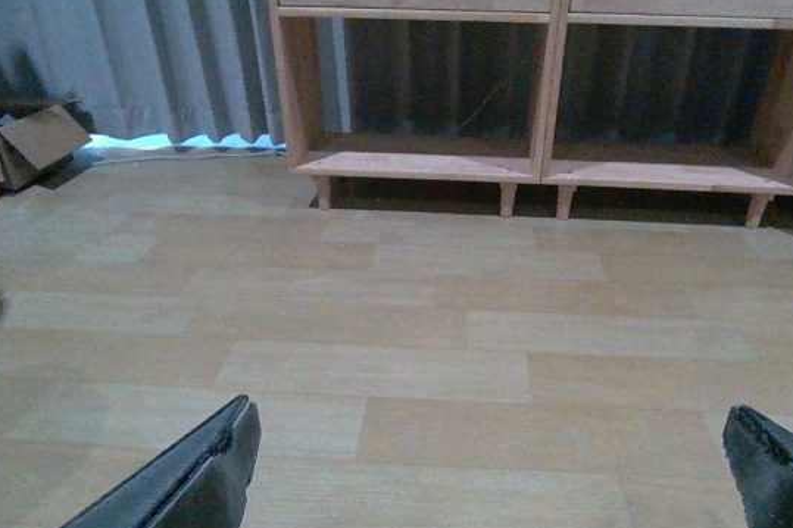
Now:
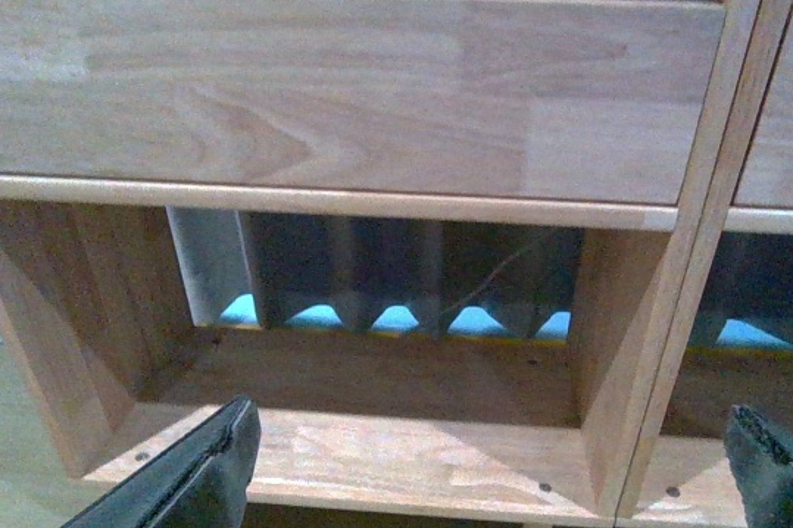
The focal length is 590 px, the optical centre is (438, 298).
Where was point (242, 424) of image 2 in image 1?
on the gripper
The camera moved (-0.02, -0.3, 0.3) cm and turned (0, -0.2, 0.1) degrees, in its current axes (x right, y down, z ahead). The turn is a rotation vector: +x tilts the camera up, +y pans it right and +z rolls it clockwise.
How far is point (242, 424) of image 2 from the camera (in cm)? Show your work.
Match in image 1: it moves with the camera, so can't triangulate
Depth ≈ 9.4 cm
